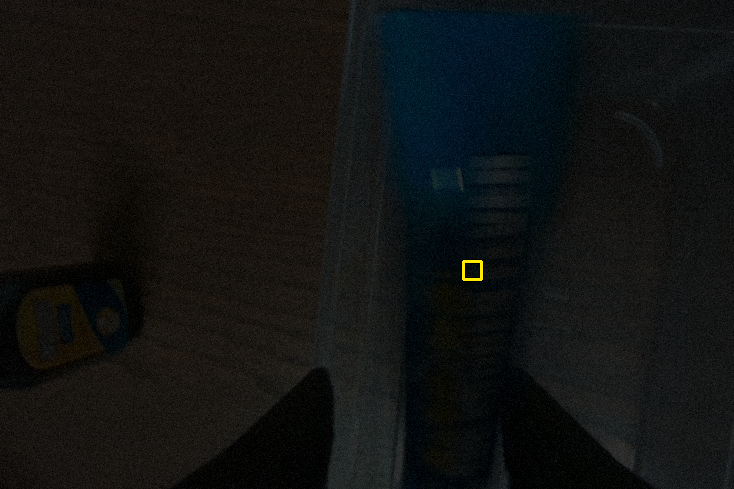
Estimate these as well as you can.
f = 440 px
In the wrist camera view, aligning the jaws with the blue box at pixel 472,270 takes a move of 1.1 centimeters right and 3.1 centimeters up.
